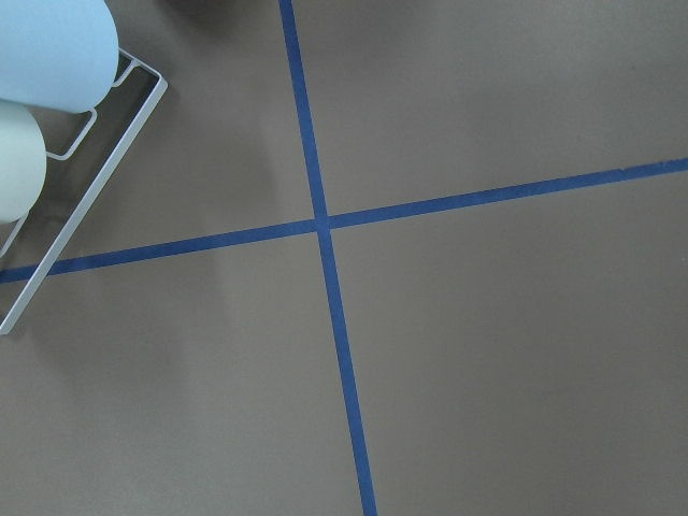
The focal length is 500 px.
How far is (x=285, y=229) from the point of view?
38.1cm

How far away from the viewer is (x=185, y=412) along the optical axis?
14.77 inches

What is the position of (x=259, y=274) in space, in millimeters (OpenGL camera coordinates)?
(-64, -10, -380)

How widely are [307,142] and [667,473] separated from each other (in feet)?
1.219

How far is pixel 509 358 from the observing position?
14.92 inches

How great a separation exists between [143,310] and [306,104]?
0.200 meters

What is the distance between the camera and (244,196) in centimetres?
38.2

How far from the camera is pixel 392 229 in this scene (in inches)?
15.04

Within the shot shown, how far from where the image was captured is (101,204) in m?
0.380

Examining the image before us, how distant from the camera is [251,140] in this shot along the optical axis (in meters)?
0.384

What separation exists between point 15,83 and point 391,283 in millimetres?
264

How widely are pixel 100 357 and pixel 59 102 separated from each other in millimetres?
188

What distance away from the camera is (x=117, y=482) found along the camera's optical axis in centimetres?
37.3

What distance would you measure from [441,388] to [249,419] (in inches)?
5.74

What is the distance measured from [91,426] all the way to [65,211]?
0.536 ft

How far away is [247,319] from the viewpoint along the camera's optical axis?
1.241 feet

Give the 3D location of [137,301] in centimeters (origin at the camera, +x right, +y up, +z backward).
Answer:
(-15.7, -3.1, -37.8)

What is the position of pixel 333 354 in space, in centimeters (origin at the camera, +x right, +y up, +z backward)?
(-0.8, -7.0, -37.8)
